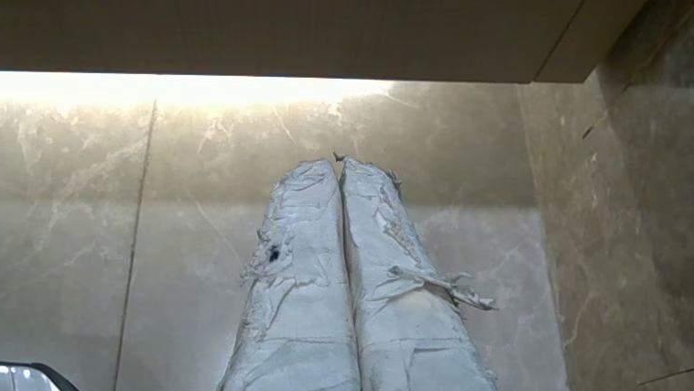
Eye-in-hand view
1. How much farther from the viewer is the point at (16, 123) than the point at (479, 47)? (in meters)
0.184 meters
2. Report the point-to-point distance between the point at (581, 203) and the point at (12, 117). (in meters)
0.771 meters
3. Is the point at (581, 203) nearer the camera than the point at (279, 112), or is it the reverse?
The point at (581, 203)
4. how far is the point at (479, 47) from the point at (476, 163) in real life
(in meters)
0.263 meters
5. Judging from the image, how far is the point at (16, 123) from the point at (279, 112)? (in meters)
0.383 meters
